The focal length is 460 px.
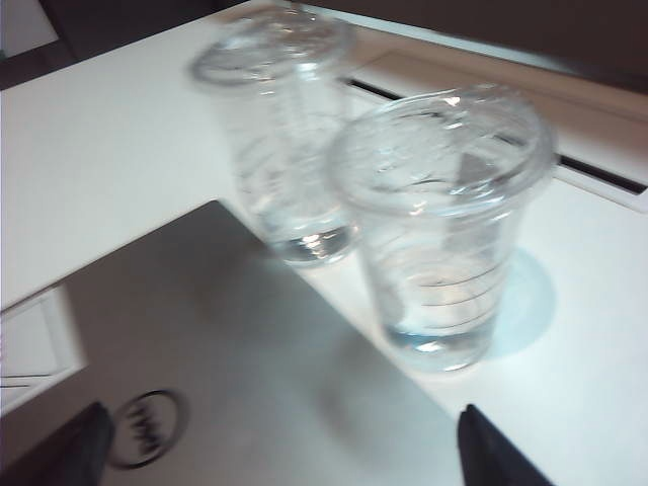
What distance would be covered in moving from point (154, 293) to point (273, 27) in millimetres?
182

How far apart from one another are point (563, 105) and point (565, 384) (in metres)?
0.294

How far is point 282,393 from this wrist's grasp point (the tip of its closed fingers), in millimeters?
141

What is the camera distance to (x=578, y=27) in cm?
42.9

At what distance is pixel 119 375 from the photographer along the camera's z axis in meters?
0.259

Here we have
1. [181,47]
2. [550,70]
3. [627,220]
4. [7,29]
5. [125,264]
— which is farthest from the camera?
[7,29]

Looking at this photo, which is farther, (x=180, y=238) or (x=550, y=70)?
(x=550, y=70)

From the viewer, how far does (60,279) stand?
1.104 ft

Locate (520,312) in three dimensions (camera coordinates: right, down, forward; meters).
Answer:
(0.109, 0.040, 0.264)

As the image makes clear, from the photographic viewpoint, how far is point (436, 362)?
24.1 centimetres

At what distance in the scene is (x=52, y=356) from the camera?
0.280m

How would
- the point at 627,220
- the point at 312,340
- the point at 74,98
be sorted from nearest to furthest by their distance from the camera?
the point at 312,340 → the point at 627,220 → the point at 74,98

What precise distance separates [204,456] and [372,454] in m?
0.078

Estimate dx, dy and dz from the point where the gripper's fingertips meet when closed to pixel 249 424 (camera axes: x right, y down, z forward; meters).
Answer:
(-0.030, 0.051, 0.126)

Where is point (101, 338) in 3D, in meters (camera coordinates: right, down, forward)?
(-0.139, 0.059, 0.283)

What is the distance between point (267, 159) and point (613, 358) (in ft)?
0.694

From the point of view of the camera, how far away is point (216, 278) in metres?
0.306

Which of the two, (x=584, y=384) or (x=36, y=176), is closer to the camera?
(x=584, y=384)

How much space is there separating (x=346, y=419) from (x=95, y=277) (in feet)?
0.713

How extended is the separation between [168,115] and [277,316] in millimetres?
406

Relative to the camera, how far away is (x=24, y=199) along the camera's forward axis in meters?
0.480

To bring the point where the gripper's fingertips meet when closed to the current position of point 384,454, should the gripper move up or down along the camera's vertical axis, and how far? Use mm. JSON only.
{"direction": "down", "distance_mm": 54}

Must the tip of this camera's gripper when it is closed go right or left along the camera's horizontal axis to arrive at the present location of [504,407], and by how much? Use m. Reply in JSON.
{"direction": "right", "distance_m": 0.094}

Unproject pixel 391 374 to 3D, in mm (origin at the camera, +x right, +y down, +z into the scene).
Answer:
(30, 65, 228)

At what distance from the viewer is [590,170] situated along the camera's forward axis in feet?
1.143

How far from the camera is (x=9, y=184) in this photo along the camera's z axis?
1.689 ft

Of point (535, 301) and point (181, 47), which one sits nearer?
point (535, 301)
